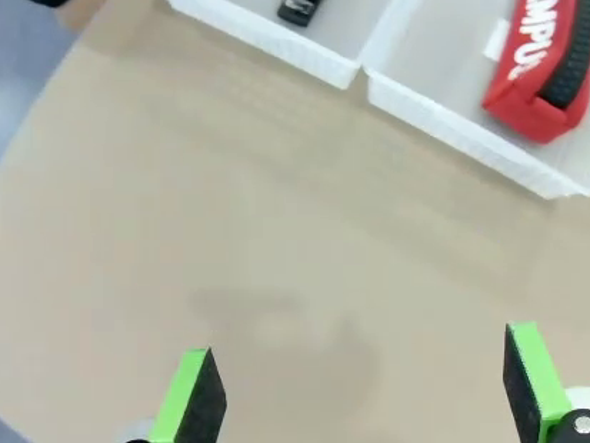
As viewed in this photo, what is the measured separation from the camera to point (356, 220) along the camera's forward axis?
17.26 inches

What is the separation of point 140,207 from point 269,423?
21.4 cm

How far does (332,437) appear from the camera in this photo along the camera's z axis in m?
0.409

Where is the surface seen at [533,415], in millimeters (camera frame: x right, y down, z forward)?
(53, 44, 103)

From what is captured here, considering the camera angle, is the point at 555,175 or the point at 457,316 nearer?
the point at 555,175

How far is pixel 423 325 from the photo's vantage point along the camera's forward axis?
42.4 centimetres

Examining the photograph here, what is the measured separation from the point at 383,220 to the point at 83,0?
43.5cm

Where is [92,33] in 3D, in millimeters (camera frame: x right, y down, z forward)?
(-205, -186, 471)

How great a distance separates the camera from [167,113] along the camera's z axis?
1.495 feet

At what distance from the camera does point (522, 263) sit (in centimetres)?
43.1

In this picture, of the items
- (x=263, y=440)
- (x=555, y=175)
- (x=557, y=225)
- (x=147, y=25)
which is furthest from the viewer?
(x=147, y=25)

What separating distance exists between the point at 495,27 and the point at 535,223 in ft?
0.654

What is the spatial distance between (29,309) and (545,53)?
0.501 meters

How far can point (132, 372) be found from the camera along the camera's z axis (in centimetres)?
41.8

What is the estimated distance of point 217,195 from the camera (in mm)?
443

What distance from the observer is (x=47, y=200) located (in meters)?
0.443

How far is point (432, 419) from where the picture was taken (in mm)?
410

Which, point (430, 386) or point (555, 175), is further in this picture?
point (430, 386)

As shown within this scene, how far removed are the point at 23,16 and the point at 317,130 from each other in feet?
5.002

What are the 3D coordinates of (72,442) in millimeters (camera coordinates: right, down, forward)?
(-200, 197, 407)

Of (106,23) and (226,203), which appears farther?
(106,23)

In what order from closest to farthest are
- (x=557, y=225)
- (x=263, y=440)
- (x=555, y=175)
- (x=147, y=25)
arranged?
(x=555, y=175), (x=263, y=440), (x=557, y=225), (x=147, y=25)

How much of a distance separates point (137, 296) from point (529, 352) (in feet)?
1.205
